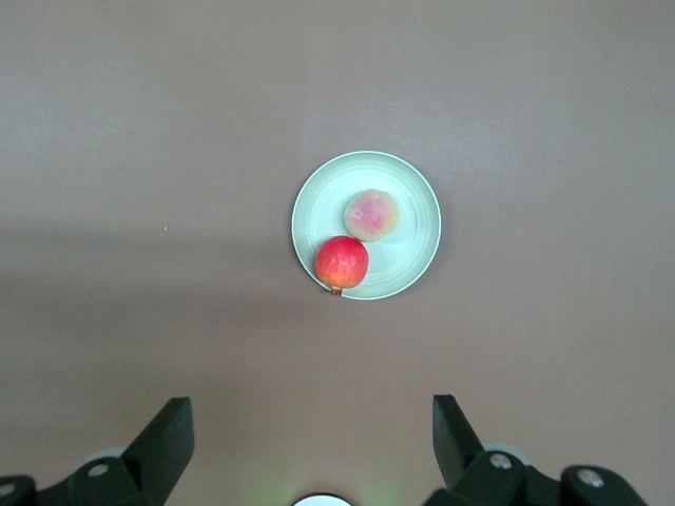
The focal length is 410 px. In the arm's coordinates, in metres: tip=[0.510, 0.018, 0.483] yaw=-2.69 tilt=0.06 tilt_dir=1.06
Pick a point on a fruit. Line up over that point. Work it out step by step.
Fruit: at (341, 266)
Spot straight below the gripper: (343, 253)
Error right in the picture ≈ -0.003 m
Error up in the picture ≈ -0.017 m
Picture right, in the arm's axes = (cos(yaw), sin(yaw)) = (cos(-2.69), sin(-2.69)) = (-0.900, -0.436)
Picture up, in the arm's axes = (-sin(yaw), cos(yaw)) = (0.436, -0.900)
Move = error right × picture right + error up × picture up = -0.003 × (-0.900, -0.436) + (-0.017) × (0.436, -0.900) = (-0.005, 0.017) m
Goal = tip + move = (0.510, 0.018) + (-0.005, 0.017) = (0.505, 0.035) m
Distance to move = √((-0.005)² + 0.017²) = 0.018 m
Already lined up (within 0.02 m)? 0.018 < 0.02, so yes
